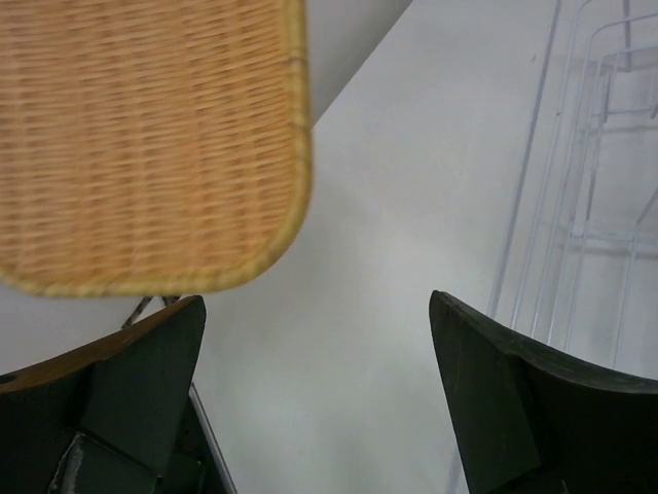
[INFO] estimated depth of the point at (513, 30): 17.2 inches.
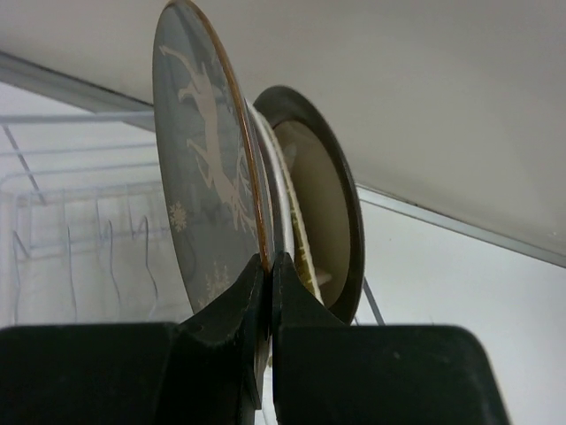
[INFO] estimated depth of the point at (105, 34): 15.9 inches.
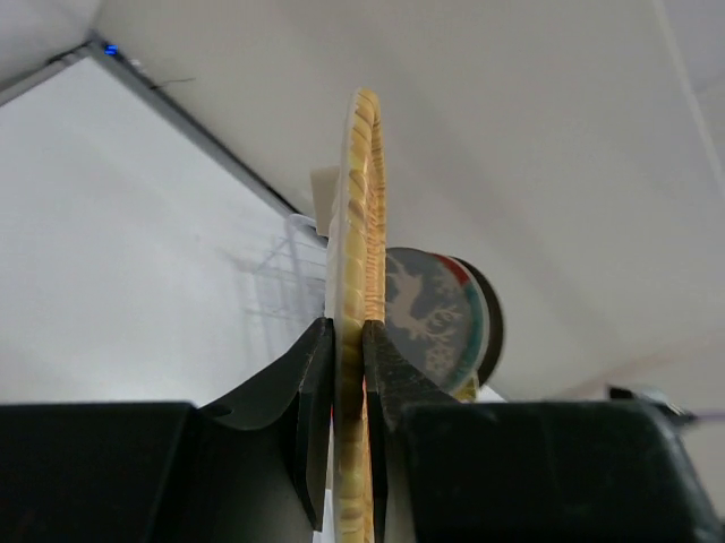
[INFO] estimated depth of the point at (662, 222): 28.4 inches.
